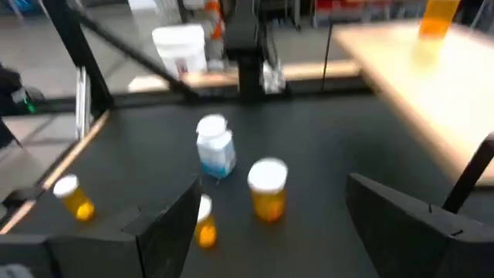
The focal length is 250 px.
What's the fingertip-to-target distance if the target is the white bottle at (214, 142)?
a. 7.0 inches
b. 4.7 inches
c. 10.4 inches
c
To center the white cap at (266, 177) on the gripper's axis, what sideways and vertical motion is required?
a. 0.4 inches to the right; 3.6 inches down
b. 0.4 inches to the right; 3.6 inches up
a
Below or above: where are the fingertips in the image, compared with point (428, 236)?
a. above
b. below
a
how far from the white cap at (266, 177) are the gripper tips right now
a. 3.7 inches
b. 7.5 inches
b
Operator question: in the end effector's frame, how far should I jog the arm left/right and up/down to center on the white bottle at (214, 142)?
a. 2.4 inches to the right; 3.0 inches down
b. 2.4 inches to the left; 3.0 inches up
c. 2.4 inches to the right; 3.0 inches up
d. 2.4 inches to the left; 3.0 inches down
d
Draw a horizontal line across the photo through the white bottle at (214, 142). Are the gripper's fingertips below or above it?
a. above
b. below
b
